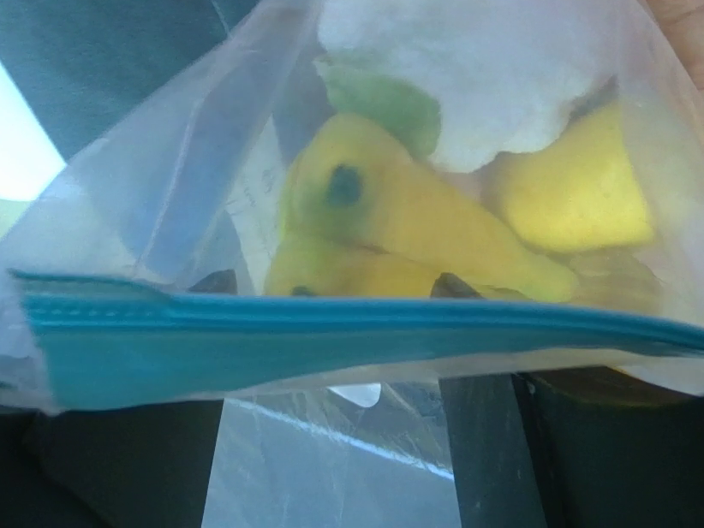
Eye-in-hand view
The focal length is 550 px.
**Would the white-and-green cauliflower at column 487, row 41 be cut away before the middle if you cropped the photo bit by bit from its left side?**
no

**Which half of a mirrored copy of this photo contains the yellow fruit at column 571, row 188, right or left?**
left

**A person stands in front of the camera, facing it. Which of their hands, right or left, is nearer to the white-and-green cauliflower at column 487, row 41?**
left

